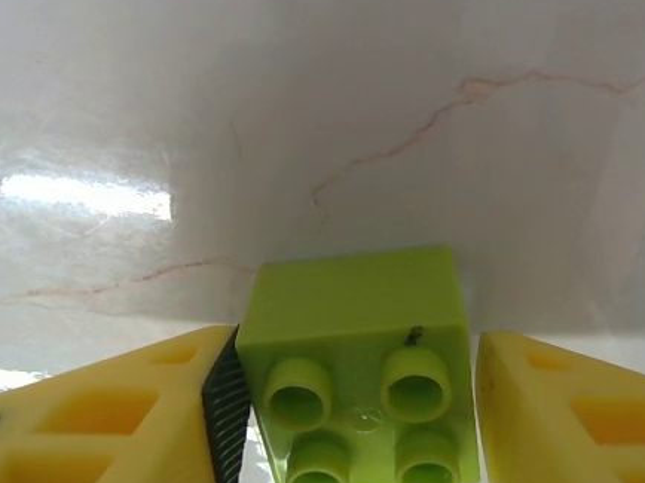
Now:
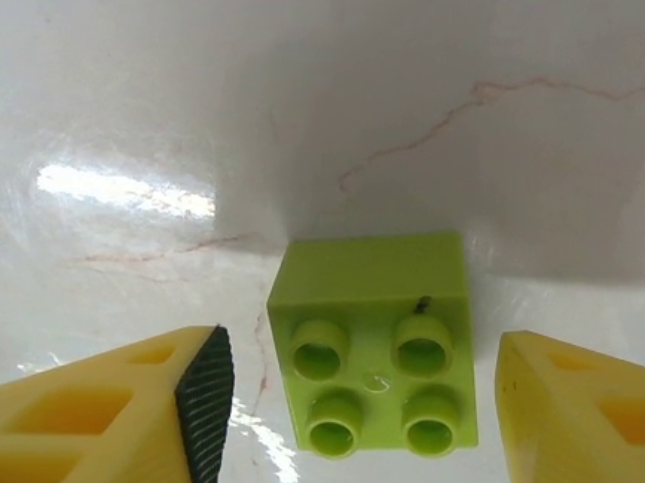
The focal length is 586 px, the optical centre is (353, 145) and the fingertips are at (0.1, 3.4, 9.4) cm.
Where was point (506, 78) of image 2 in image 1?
[496, 72]
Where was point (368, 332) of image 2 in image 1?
[354, 369]
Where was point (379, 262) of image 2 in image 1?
[363, 285]
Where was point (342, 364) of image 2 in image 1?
[325, 407]
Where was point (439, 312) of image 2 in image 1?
[433, 343]
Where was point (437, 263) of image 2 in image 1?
[428, 286]
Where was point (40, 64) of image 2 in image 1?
out of view
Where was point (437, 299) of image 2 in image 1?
[430, 328]
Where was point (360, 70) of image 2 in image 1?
[331, 71]
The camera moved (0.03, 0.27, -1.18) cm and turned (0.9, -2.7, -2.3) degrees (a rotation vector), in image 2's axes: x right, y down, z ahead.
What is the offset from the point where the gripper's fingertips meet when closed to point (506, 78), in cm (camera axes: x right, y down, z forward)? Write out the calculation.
Match in image 1: (496, 72)
Lens distortion: small
With the camera's turn undone = (496, 72) rotated by (-0.9, 2.7, 2.3) degrees = (528, 87)
Shift in x = 528 - 506 = 22 px
Pixels from centre = 528 - 353 = 175 px
Depth = (focal length · move right - pixels from centre · move ahead) / shift = (586 · 0.03 - 175 · (-1.18)) / 22 = (17.58 - (-206.5)) / 22 = 224.08 / 22 = 10.2 cm
Right of the camera = (x - centre x) · depth / focal length = (506 - 353) · 10.2 / 586 = 2.7 cm
Down from the camera = (y - centre y) · depth / focal length = (78 - 145) · 10.2 / 586 = -1.2 cm
From the fingertips = (right, down, depth) - fingertips = (2.7, -1.2, 10.2) - (0.1, 3.4, 9.4) = (2.6, -4.6, 0.8) cm
Between the fingers? no
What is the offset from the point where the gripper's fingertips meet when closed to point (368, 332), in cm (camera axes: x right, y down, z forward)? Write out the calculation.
Match in image 1: (354, 369)
Lens distortion: small
With the camera's turn undone = (354, 369) rotated by (-0.9, 2.7, 2.3) degrees = (372, 380)
Shift in y = 380 - 332 = 48 px
Pixels from centre = 380 - 145 = 235 px
Depth = (focal length · move down - pixels from centre · move ahead) / shift = (586 · 0.27 - 235 · (-1.18)) / 48 = (158.22 - (-277.3)) / 48 = 435.52 / 48 = 9.1 cm
Right of the camera = (x - centre x) · depth / focal length = (368 - 353) · 9.1 / 586 = 0.2 cm
Down from the camera = (y - centre y) · depth / focal length = (332 - 145) · 9.1 / 586 = 2.9 cm
From the fingertips = (right, down, depth) - fingertips = (0.2, 2.9, 9.1) - (0.1, 3.4, 9.4) = (0.1, -0.5, -0.3) cm
Between the fingers? yes
